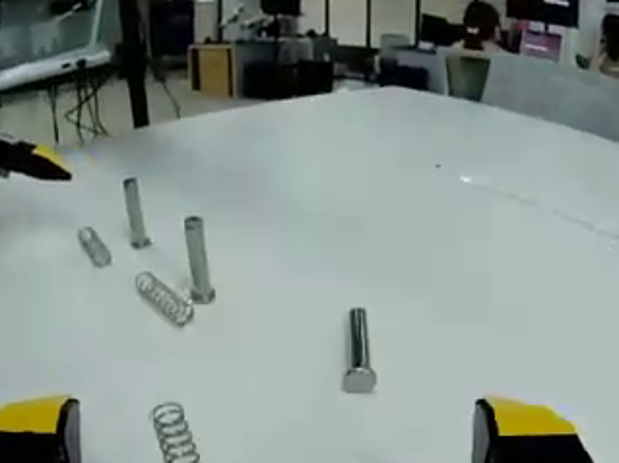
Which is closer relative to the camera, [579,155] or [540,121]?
[579,155]

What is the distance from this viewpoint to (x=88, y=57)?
0.500 m

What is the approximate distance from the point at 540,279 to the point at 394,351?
0.480 feet

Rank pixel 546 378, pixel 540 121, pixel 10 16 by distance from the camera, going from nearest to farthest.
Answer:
pixel 546 378 → pixel 540 121 → pixel 10 16

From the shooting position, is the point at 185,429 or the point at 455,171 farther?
the point at 455,171

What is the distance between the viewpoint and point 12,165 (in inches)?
11.79

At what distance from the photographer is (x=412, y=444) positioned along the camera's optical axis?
16.6 centimetres

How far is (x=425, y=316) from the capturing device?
24.7cm

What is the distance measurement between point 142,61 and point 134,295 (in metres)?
0.638

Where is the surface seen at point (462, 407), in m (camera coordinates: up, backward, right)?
(-0.088, -0.184, 0.079)

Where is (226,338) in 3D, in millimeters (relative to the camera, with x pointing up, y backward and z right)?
(-62, -228, -47)

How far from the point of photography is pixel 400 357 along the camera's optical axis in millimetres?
217

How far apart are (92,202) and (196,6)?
577.9cm

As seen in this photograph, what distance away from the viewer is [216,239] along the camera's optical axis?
0.328m

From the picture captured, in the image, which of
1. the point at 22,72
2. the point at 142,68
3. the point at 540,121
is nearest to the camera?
the point at 22,72

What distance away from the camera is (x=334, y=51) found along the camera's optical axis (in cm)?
510.3

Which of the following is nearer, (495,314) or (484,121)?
(495,314)

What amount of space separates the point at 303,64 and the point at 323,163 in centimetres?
486.1

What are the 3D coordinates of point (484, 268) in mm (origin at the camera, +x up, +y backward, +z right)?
(-28, -296, 135)

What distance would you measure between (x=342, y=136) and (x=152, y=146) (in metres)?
0.287

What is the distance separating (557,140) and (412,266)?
1.960 ft

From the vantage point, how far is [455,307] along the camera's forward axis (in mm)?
256

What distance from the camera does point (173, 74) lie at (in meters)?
5.139
